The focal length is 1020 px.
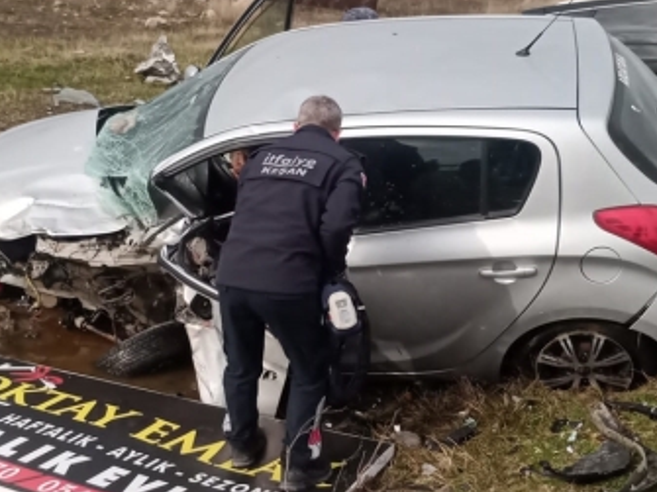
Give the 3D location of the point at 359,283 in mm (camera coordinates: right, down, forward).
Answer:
(139, 167, 4600)

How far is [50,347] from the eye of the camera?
5908mm

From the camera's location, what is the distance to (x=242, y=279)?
3894 millimetres

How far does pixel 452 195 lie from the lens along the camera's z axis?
14.9 feet

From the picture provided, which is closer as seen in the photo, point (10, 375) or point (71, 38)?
point (10, 375)

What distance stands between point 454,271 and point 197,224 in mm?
1189

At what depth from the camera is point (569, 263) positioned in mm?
4478

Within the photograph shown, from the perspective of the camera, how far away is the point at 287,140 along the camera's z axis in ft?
13.0

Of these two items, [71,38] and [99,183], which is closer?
[99,183]

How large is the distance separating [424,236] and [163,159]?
1330 mm

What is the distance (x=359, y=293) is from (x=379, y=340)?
0.30 meters

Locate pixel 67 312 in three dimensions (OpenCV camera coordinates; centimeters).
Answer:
(-157, 40, 606)

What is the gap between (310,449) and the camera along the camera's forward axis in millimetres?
4176

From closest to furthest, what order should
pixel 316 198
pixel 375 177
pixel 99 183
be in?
pixel 316 198 → pixel 375 177 → pixel 99 183

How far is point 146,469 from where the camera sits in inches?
174

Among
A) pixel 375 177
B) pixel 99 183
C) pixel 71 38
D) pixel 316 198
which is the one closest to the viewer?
pixel 316 198

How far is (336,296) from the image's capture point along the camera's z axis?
12.5 ft

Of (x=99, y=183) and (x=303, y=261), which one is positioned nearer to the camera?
(x=303, y=261)

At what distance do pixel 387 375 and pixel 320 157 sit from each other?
4.90 ft

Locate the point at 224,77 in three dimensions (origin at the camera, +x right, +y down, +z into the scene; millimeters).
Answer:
(-549, -891, 5356)

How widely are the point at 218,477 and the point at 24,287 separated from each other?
2.04m

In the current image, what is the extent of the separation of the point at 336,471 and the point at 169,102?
7.91ft

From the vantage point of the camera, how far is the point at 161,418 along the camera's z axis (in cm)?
483
